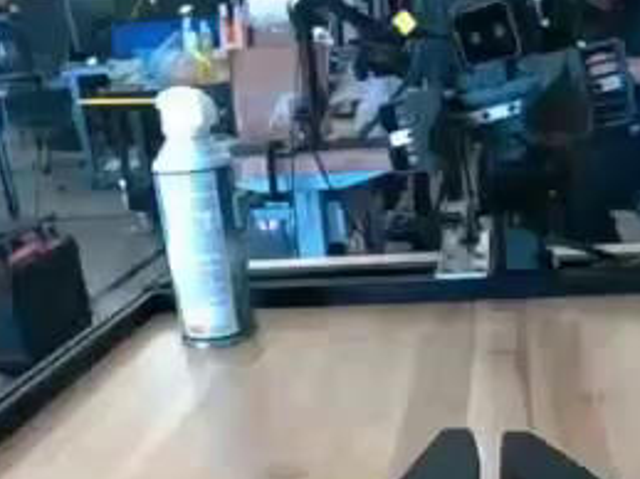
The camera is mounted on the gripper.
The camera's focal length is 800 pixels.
In the actual world, point <105, 295> is how far from point <574, 262> (m)? A rough figure will do.
3.08m
Taking 0.43m as the threshold, is point <423, 275> beyond it from the camera?
Yes
Estimate depth: point <436, 137>. Measure in m. A rough figure will do.
0.58m
How far is point <243, 297> from me, looking through this camera (m)? A rough figure will do.
0.73m
What is the depth value of point <574, 262> (m)? A rough figure will do.
0.76m
